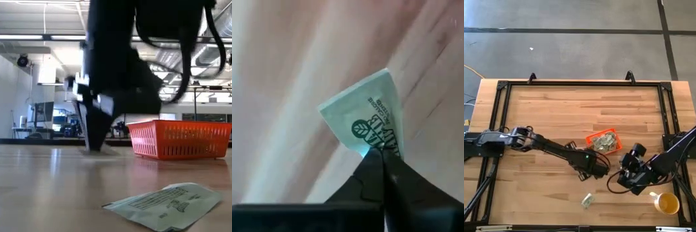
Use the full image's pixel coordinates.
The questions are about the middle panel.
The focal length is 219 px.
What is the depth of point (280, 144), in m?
0.143
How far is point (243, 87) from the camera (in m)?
0.140
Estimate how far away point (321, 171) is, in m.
0.138
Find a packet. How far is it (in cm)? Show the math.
Position in the image: (368, 122)
Edge pixels: (340, 142), (401, 109)
Span in the image = sqrt((401 - 340)^2 + (142 - 109)^2) = 69 px
Real span ≈ 3.5 cm
Distance = focal length * real span / span in the image = 219 * 3.5 / 69 = 11.1 cm
